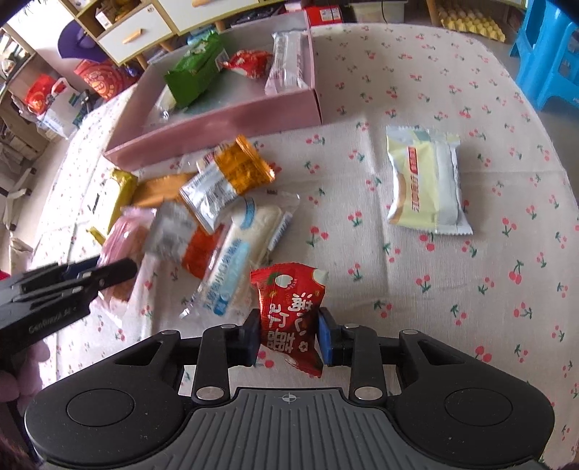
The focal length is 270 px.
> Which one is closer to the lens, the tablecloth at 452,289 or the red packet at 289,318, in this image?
the red packet
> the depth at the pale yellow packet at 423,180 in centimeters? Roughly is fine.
17 cm
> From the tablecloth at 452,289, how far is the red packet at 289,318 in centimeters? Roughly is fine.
12 cm
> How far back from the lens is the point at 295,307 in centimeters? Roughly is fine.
12 cm
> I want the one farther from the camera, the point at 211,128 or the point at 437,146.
the point at 211,128
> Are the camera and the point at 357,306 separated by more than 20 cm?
no
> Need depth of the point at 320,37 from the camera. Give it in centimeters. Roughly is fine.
28 cm
